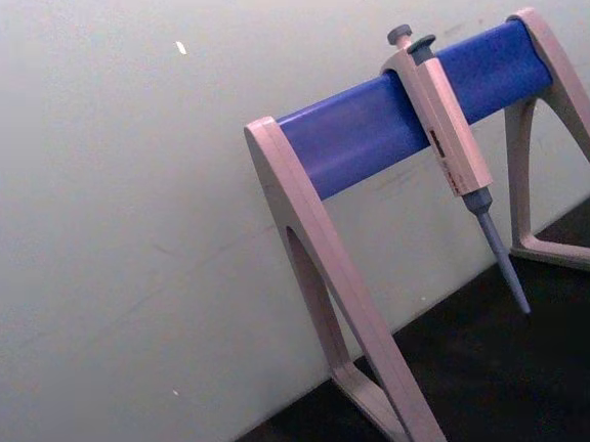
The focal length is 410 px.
Next, the distance between the spot at pixel (x=6, y=157) and the spot at pixel (x=70, y=36). I need it in cm. Tell me briefly. Straight line: 10.8 centimetres.
Give me the depth of the spot at pixel (x=70, y=36). I need it in cm. Tell me briefly. Depth: 31.8 centimetres.
Depth to the spot at pixel (x=242, y=216), please. I need it in cm. Tell me briefly. Roughly 39.0 centimetres from the viewpoint.
Relative to the camera, is the spot at pixel (x=144, y=155) nearer than the spot at pixel (x=280, y=362)? yes
From where the camera is, is the spot at pixel (x=6, y=157) the more distant one compared to the spot at pixel (x=481, y=301)? no
